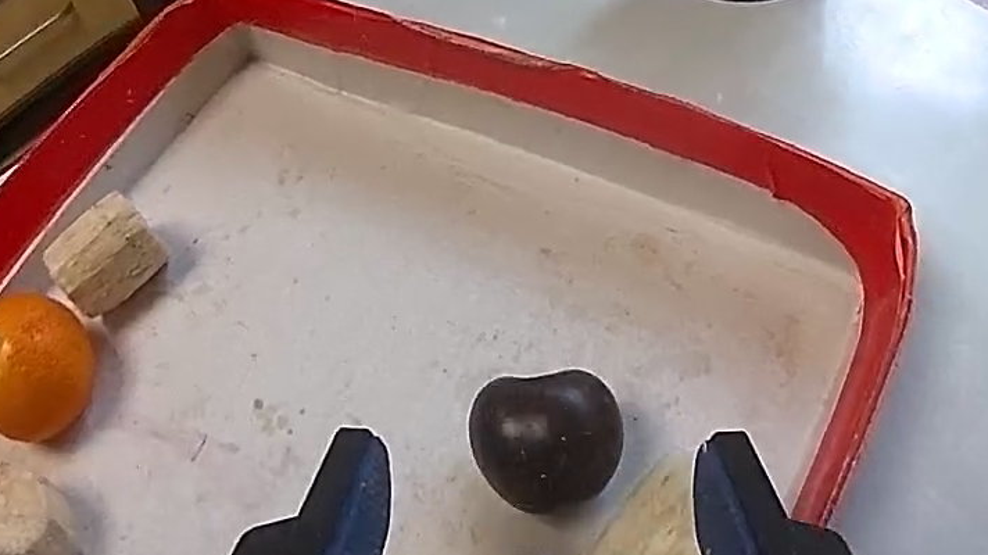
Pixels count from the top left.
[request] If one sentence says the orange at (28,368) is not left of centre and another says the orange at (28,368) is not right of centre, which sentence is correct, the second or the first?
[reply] the second
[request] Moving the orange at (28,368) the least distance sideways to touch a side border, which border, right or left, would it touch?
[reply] left
